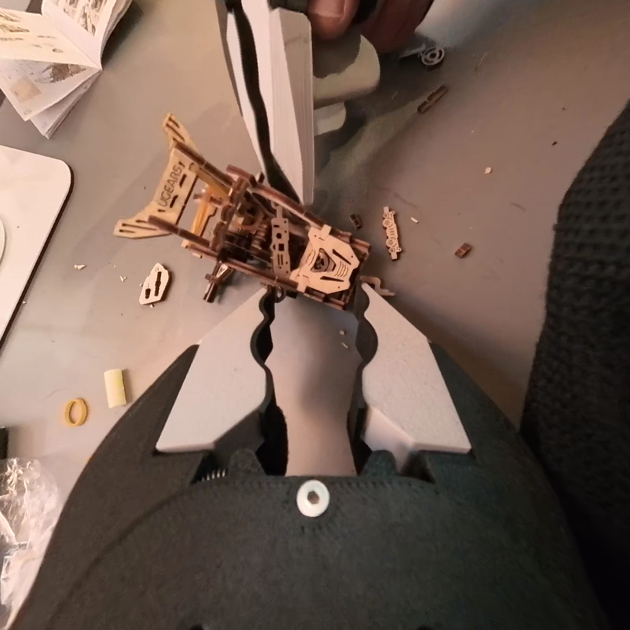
> closer to camera: pixel [505, 352] or pixel [440, 376]?
Pixel [440, 376]
> Judging from the image, how far is pixel [429, 178] from pixel [322, 251]?
8.2 centimeters
> So how far is pixel [440, 376] from pixel [608, 506]?
4.7 centimeters
> How far is pixel [514, 423] to pixel [505, 352]?
3.3 centimeters
> Judging by depth only, is pixel [608, 506] nearer to the viewer than pixel [322, 251]? Yes or no?
Yes
> Out of pixel [429, 178] and pixel [514, 423], which one is the farther away?
Pixel [429, 178]
> What's the range from the camera to pixel [504, 284]?
13.5 centimeters
